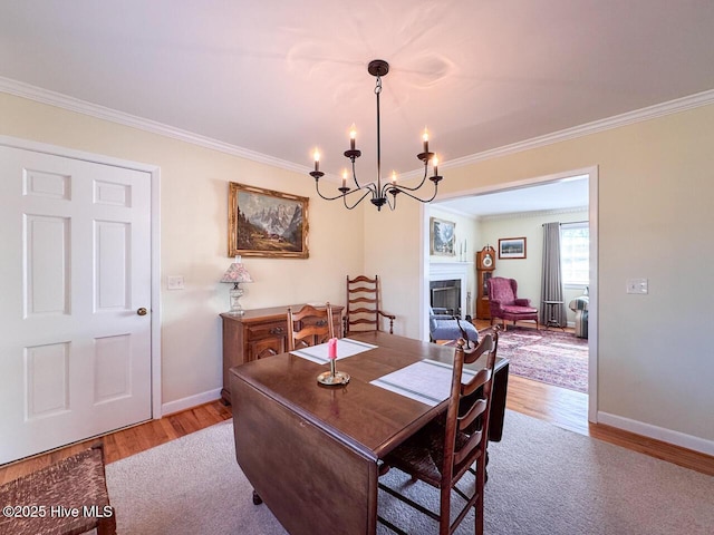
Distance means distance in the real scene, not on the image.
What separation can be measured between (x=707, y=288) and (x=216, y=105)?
371 centimetres

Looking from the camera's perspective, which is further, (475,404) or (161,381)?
(161,381)

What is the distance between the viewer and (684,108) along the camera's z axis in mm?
2117

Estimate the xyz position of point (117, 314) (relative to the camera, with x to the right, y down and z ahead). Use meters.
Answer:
(-1.87, 0.37, 2.33)

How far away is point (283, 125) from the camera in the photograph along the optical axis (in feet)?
8.07

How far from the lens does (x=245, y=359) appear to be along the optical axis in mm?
2541

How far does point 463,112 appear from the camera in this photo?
7.34ft

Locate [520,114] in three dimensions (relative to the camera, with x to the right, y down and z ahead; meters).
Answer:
(1.25, -1.17, 2.28)

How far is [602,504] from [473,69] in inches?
99.8

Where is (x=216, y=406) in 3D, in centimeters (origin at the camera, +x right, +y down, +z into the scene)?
(-129, 128, 275)

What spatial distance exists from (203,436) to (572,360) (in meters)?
4.43

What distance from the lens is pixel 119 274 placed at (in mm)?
2350

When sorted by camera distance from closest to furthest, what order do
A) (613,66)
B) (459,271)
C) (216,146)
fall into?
(613,66) < (216,146) < (459,271)

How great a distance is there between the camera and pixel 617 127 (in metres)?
2.37

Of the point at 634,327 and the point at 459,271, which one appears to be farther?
the point at 459,271

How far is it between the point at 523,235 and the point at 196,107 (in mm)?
6751

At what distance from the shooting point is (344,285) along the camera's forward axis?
13.2ft

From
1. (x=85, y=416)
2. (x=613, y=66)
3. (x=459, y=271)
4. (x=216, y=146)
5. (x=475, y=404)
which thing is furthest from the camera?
(x=459, y=271)

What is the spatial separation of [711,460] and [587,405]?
806 mm

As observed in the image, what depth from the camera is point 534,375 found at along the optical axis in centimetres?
350

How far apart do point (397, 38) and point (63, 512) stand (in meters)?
2.39

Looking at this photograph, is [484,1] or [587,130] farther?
[587,130]

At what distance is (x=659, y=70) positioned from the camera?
1.78 meters
